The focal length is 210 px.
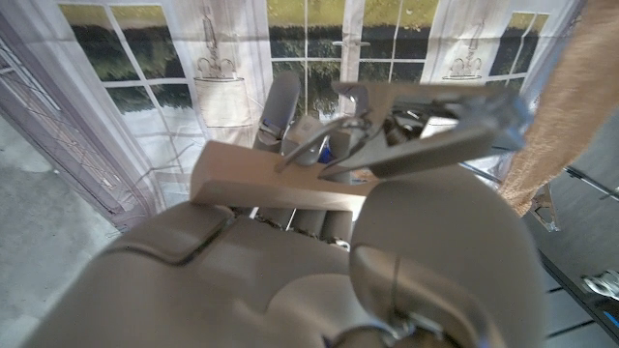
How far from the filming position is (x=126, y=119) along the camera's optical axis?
51.3 centimetres

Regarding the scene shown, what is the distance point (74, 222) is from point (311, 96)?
86.8cm

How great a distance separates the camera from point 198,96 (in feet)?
1.615

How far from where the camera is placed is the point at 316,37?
45.0cm

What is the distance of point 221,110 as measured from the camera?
514 mm

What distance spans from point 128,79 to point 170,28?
5.74 inches

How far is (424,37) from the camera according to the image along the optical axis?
46.2cm

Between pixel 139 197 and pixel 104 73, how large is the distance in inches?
14.14

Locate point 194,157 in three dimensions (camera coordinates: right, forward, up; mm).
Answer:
(-326, 591, 62)

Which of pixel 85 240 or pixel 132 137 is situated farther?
pixel 85 240

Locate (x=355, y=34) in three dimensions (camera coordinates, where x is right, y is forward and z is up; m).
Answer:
(0.089, 0.455, 0.288)

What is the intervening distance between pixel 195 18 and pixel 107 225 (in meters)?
0.717

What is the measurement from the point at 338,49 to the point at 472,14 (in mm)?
287

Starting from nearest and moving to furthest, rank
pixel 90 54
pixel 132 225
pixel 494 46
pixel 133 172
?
pixel 90 54, pixel 494 46, pixel 133 172, pixel 132 225

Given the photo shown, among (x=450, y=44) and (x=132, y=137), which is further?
(x=132, y=137)

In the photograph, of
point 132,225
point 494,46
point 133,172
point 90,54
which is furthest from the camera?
point 132,225

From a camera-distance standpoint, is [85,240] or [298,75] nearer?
[298,75]

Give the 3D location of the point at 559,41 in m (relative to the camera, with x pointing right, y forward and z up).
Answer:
(0.668, 0.585, 0.353)

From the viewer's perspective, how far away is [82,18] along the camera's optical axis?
384 millimetres

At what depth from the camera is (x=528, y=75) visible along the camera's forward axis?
60.7cm

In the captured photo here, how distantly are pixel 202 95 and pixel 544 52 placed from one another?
0.898 m

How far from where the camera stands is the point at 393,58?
1.565 feet

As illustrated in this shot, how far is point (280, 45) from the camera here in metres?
0.448
